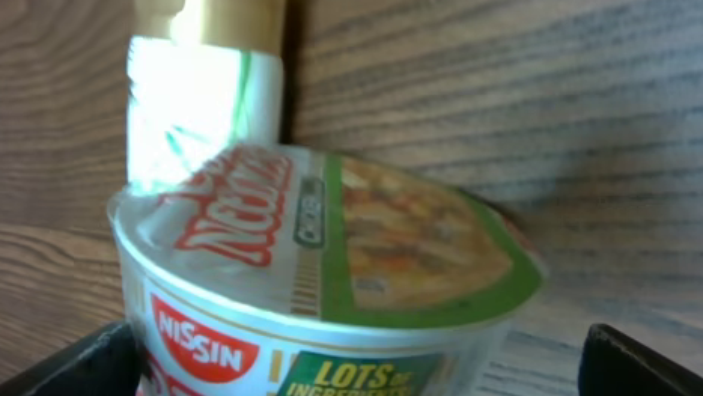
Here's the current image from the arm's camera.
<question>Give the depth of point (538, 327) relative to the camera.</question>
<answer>approx. 0.146m</answer>
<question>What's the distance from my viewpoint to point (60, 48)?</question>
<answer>approx. 0.245m</answer>
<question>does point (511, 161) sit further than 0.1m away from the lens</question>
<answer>yes</answer>
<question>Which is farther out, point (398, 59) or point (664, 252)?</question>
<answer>point (398, 59)</answer>
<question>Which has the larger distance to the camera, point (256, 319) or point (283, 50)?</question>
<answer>point (283, 50)</answer>
